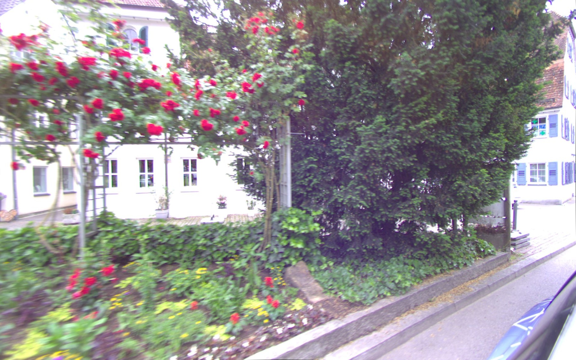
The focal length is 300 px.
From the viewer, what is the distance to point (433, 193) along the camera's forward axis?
409 centimetres

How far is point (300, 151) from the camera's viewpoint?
404 cm

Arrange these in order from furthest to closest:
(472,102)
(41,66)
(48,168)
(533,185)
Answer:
1. (533,185)
2. (48,168)
3. (472,102)
4. (41,66)

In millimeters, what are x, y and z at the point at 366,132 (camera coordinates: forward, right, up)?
(3031, 842, 430)

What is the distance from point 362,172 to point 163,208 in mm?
10055

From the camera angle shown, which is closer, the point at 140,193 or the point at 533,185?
the point at 140,193

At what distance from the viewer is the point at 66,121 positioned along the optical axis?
12.3 ft

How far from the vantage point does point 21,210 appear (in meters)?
12.2

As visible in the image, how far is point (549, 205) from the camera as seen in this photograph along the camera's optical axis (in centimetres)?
1598

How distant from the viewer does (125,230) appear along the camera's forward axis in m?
9.51

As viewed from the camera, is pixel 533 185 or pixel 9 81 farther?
pixel 533 185

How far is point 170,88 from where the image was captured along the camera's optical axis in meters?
3.24

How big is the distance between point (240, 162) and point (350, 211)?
2266 millimetres

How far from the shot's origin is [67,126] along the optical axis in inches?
150

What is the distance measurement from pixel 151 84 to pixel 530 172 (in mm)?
22443

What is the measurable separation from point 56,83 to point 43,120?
0.59 metres

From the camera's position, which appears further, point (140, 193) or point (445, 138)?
point (140, 193)

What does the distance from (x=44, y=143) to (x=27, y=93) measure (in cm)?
52

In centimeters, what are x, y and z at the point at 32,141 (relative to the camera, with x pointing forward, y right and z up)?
(331, -280, 37)

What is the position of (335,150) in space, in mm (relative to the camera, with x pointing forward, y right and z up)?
(3674, 631, 311)

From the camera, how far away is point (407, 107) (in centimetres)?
316

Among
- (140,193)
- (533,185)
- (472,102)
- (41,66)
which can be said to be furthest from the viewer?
(533,185)

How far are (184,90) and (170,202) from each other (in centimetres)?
935
